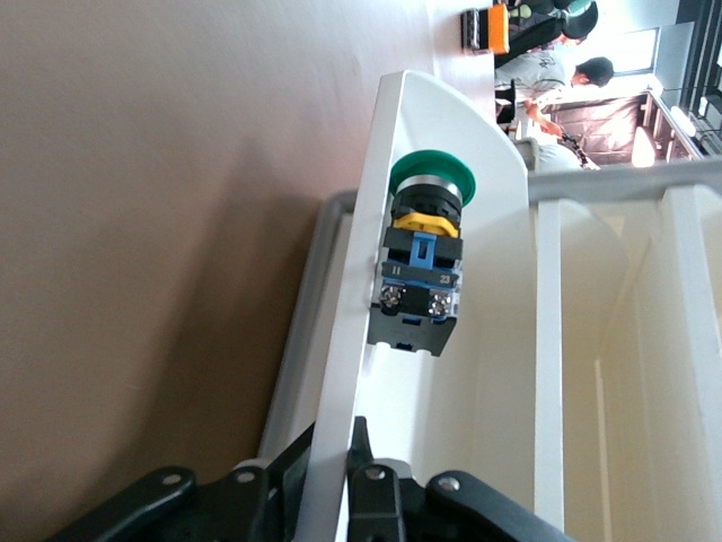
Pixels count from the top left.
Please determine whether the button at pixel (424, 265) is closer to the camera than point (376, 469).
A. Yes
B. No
B. No
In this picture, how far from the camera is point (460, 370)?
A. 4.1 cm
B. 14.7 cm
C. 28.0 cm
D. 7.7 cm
C. 28.0 cm
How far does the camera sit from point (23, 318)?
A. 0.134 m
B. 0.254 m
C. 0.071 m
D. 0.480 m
A. 0.134 m
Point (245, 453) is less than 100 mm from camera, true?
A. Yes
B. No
B. No
